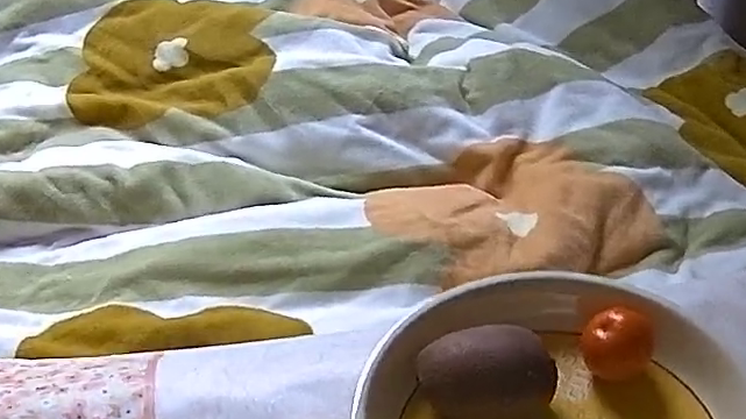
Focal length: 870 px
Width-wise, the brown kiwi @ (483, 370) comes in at 4 cm.
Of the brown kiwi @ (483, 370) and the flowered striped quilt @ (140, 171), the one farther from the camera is the flowered striped quilt.
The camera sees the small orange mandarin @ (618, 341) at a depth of 40 cm.
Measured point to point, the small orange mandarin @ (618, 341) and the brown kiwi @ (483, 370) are 7 cm apart.
